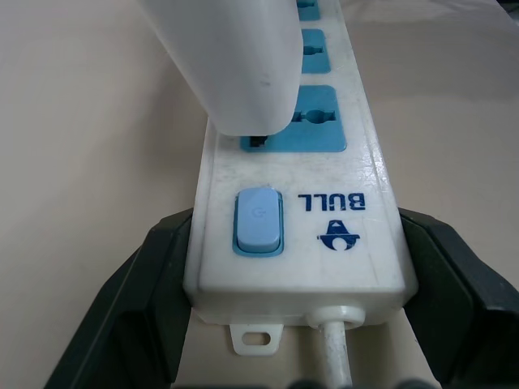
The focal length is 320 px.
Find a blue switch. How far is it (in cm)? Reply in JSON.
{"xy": [257, 220], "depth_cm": 8.2}
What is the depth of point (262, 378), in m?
0.090
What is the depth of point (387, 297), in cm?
7.5
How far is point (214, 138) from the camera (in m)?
0.103
